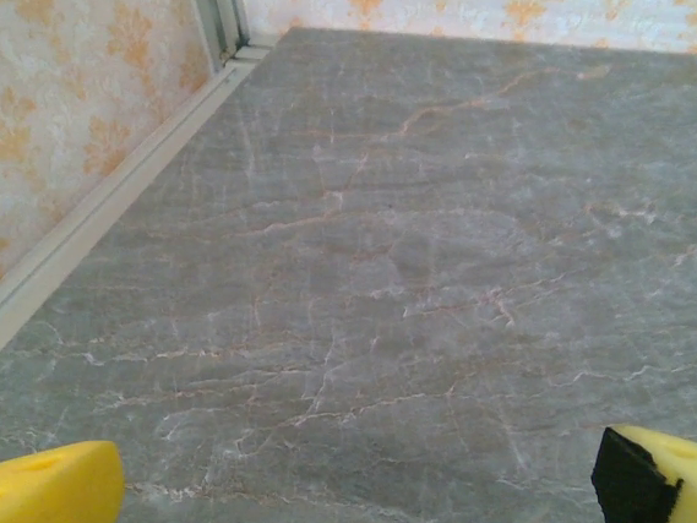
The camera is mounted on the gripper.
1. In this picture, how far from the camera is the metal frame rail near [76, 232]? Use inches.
11.7 inches
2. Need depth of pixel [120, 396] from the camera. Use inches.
8.1 inches
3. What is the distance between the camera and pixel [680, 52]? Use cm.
39.6 centimeters
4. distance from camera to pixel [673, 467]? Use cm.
7.2 centimeters
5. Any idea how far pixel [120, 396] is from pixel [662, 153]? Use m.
0.335 meters
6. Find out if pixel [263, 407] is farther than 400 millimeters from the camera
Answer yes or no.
no
